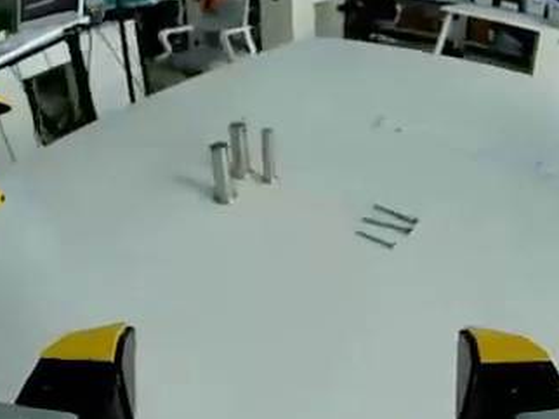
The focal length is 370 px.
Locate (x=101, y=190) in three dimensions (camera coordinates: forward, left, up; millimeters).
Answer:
(416, 218, 19)

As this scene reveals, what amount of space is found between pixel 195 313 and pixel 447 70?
0.836 m

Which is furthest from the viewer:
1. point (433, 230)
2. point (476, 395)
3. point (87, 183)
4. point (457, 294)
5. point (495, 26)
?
point (495, 26)

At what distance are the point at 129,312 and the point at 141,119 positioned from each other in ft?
1.358

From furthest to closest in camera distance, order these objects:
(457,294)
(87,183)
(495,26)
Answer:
(495,26)
(87,183)
(457,294)

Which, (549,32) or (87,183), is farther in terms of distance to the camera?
(549,32)

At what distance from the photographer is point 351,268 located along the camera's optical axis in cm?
31.0

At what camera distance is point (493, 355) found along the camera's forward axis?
8.5 cm

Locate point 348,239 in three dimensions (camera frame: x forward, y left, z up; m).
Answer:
(0.340, -0.064, -0.028)

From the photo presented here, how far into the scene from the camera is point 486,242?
322mm

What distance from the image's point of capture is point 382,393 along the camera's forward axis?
215 millimetres

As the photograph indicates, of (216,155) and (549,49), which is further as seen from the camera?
(549,49)

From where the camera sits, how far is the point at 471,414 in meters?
0.077

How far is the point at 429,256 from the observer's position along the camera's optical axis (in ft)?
1.031

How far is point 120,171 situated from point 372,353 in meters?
0.375

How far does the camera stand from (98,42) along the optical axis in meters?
1.818

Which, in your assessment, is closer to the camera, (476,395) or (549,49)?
(476,395)

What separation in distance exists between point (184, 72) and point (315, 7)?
1.903 metres

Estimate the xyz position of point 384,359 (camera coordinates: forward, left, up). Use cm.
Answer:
(23.7, -7.3, -10.6)

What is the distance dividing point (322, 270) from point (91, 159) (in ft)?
1.229

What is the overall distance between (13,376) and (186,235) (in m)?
0.212

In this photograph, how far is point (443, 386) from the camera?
0.213m

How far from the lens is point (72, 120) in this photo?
222.7 centimetres
